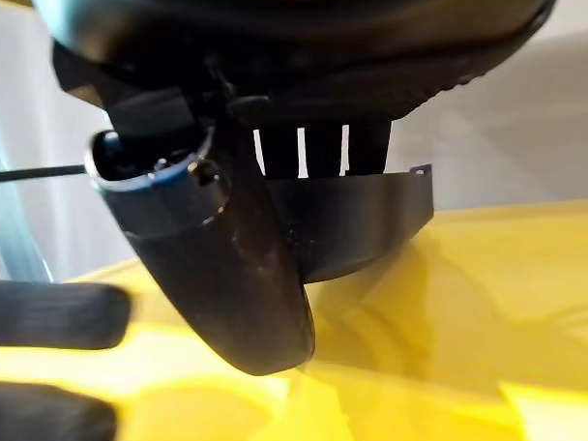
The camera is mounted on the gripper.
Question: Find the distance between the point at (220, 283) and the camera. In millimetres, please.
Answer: About 79 mm.

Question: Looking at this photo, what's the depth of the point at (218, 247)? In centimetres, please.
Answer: That's 7.3 cm.

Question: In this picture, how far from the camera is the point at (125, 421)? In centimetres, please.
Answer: 12.7 cm or so.

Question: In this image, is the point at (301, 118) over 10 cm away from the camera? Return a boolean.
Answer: false

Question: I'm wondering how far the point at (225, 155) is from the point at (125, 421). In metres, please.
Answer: About 0.133 m apart.

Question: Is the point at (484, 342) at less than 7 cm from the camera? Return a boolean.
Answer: false

